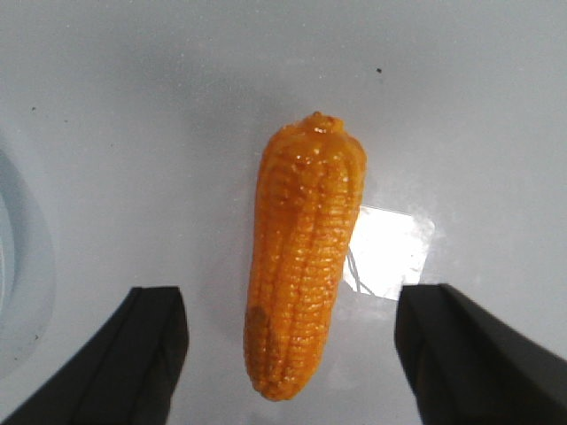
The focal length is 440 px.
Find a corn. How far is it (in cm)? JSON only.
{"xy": [305, 257], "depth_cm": 17.0}
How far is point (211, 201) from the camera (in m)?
0.21
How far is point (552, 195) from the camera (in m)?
0.20
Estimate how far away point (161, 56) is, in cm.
19.8
